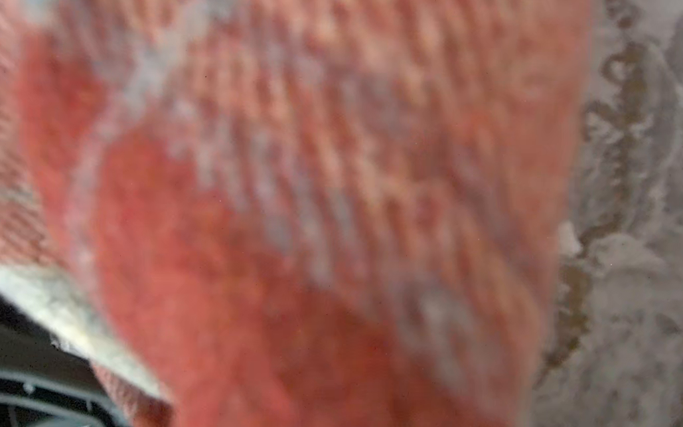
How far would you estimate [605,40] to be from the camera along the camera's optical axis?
82mm

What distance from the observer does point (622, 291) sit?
0.08m

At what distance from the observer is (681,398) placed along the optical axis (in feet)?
0.25

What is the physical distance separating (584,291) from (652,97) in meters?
0.03

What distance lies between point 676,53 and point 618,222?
2.7cm

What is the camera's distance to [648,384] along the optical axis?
0.08 meters

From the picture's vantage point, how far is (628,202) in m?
0.08

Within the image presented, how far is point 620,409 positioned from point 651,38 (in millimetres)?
58

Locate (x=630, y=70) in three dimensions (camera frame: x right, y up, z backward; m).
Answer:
(0.049, 0.023, -0.080)

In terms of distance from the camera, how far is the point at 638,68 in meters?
0.08

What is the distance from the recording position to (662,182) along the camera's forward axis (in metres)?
0.08

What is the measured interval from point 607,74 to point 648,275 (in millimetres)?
33

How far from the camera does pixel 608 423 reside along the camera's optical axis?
8.2cm

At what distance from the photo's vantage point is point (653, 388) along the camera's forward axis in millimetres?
78

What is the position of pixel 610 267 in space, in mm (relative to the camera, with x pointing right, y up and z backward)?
(46, -9, -81)

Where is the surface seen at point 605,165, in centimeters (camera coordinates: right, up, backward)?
(4.5, 0.8, -8.2)
